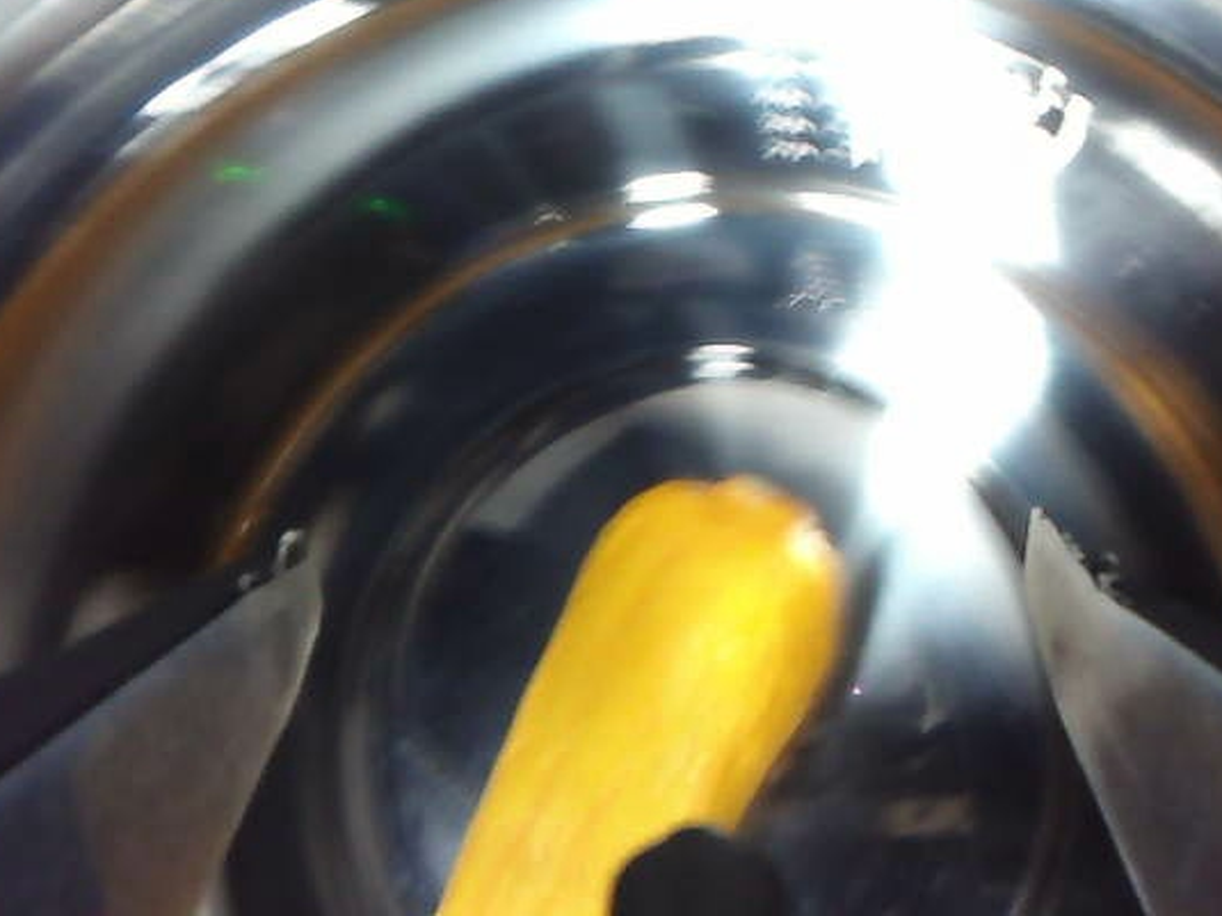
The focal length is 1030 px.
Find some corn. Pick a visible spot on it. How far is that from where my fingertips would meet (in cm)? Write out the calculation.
Where the fingertips would meet: at (679, 563), depth ≈ 13.4 cm
Corn: at (663, 700), depth ≈ 15.2 cm
Ahead = object depth - fingertip depth = 15.2 - 13.4 = 1.8 cm
Right of the fingertips ≈ -0.2 cm
Down from the fingertips ≈ 2.4 cm
Distance = √(ahead² + right² + down²) = √(1.8² + (-0.2)² + 2.4²) = 3.0 cm
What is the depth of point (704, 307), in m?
0.206
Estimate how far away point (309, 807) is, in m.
0.188
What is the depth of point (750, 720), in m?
0.152
